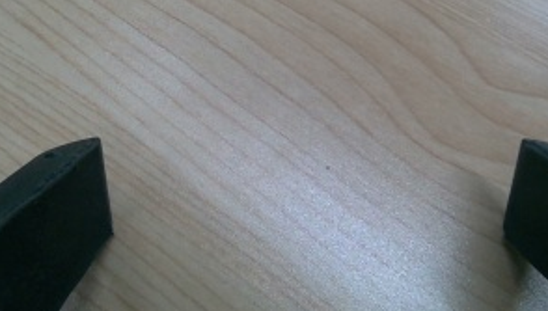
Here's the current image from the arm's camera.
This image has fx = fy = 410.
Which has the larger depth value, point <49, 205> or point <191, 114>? point <191, 114>
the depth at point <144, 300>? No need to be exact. 9 centimeters
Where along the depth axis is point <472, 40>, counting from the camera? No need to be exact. 12 centimeters
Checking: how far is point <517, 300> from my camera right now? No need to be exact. 9 centimeters
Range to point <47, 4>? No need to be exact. 12 centimeters
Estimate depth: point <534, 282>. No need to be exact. 9 centimeters
